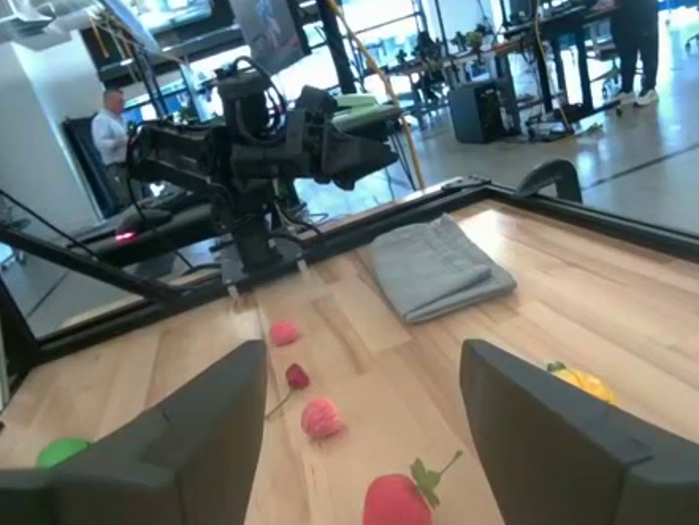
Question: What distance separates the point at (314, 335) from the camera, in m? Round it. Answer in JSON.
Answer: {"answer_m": 0.6}

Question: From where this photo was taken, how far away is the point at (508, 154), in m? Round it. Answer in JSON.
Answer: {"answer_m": 4.3}

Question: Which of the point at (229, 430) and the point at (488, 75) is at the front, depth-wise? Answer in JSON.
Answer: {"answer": "point at (229, 430)"}

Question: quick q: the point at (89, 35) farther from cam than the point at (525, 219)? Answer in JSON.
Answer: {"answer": true}

